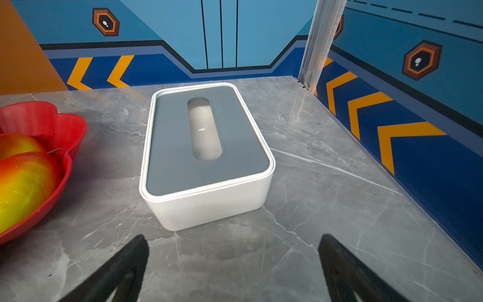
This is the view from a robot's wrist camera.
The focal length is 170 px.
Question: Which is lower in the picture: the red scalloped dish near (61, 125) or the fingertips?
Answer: The fingertips.

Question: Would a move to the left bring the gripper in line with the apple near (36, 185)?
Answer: Yes.

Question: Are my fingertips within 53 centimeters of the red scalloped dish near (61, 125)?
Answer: Yes.

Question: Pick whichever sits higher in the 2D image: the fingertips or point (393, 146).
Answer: Point (393, 146).

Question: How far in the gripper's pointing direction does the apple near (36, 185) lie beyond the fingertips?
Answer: 2.2 inches.

